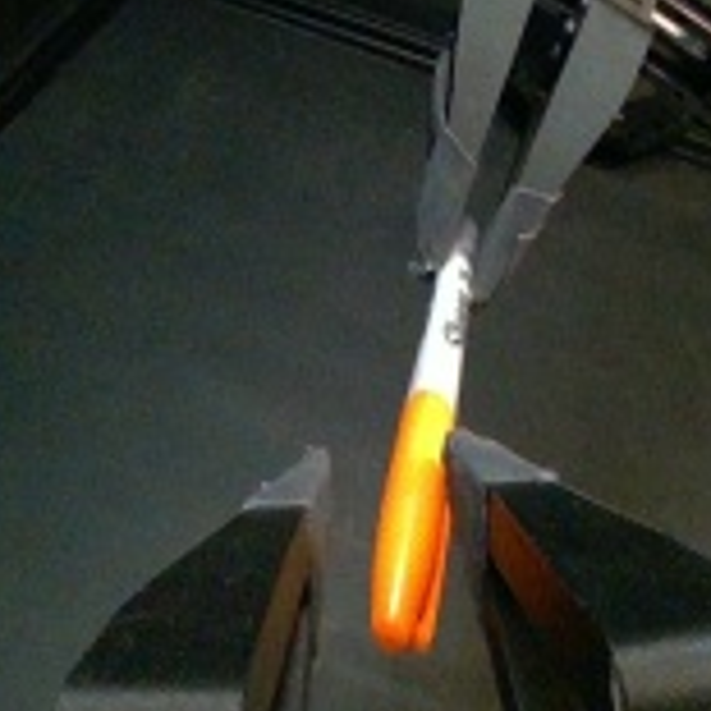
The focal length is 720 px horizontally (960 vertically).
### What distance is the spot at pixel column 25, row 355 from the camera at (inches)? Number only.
16.6

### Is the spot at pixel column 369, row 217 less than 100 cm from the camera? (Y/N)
Y

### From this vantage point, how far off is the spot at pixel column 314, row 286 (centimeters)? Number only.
48.4

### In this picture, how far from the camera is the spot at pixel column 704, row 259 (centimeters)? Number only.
55.7

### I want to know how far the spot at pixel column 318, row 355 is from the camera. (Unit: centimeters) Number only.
45.1

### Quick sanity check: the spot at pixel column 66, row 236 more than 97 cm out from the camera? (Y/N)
N

